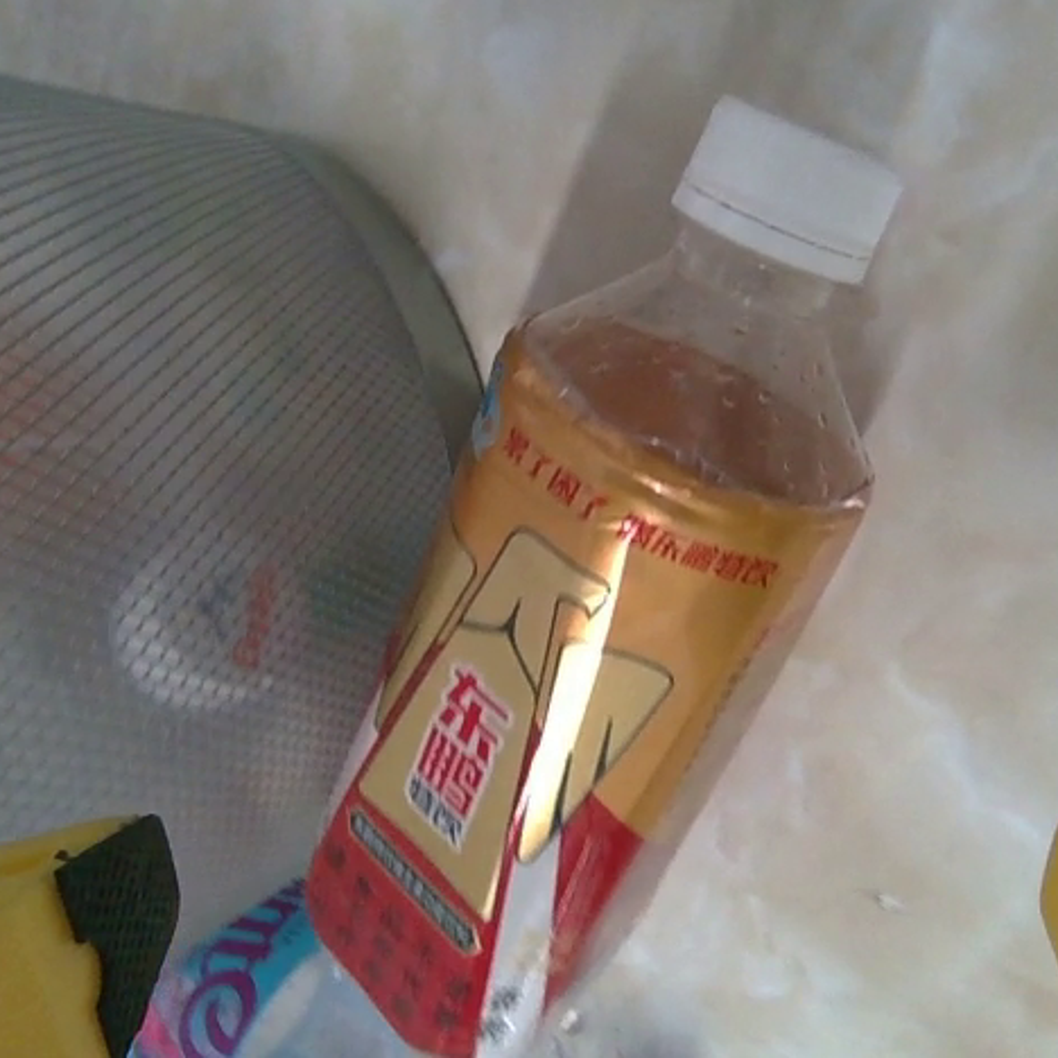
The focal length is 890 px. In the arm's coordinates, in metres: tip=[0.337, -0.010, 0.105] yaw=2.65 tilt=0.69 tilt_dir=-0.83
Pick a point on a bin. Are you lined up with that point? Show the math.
Bin: pixel (107, 426)
Spot straight below the gripper: (914, 620)
Error right in the image ≈ -0.102 m
Error up in the image ≈ 0.038 m
Image right, in the arm's axes = (cos(yaw), sin(yaw)) = (cos(2.65), sin(2.65)) = (-0.882, 0.472)
Image up, in the arm's axes = (-sin(yaw), cos(yaw)) = (-0.472, -0.882)
Move = error right * image right + error up * image up = -0.102 * (-0.882, 0.472) + 0.038 * (-0.472, -0.882) = (0.072, -0.082) m
New position = tip + move = (0.337, -0.010) + (0.072, -0.082) = (0.409, -0.092) m
Distance to move = sqrt(0.072^2 + (-0.082)^2) = 0.109 m
Lined up (within 0.02 m)? 0.109 >= 0.02, so no
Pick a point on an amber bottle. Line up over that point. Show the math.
Amber bottle: pixel (604, 627)
Spot straight below the gripper: (914, 620)
Error right in the image ≈ -0.024 m
Error up in the image ≈ 0.012 m
Image right, in the arm's axes = (cos(yaw), sin(yaw)) = (cos(2.65), sin(2.65)) = (-0.882, 0.472)
Image up, in the arm's axes = (-sin(yaw), cos(yaw)) = (-0.472, -0.882)
Move = error right * image right + error up * image up = -0.024 * (-0.882, 0.472) + 0.012 * (-0.472, -0.882) = (0.016, -0.022) m
New position = tip + move = (0.337, -0.010) + (0.016, -0.022) = (0.353, -0.032) m
Distance to move = sqrt(0.016^2 + (-0.022)^2) = 0.027 m
Lined up before moving (within 0.02 m)? 0.027 >= 0.02, so no
